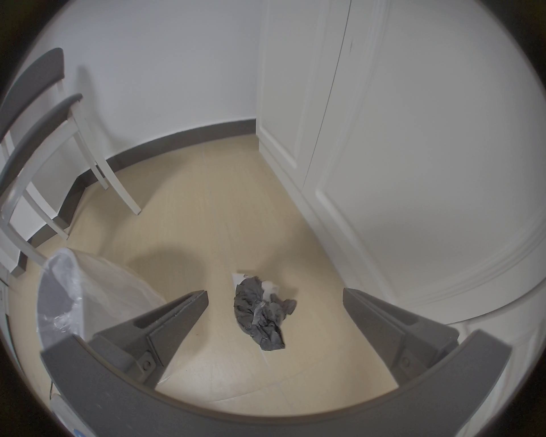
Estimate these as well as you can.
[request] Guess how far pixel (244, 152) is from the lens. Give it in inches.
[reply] about 26.3 inches
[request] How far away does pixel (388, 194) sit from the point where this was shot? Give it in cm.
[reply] about 17.8 centimeters
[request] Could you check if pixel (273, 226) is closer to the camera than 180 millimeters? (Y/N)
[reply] N
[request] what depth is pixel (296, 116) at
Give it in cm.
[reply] about 31.3 centimeters
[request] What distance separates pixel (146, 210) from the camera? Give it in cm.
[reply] about 43.2 centimeters
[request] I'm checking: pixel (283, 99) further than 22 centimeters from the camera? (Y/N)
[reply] Y
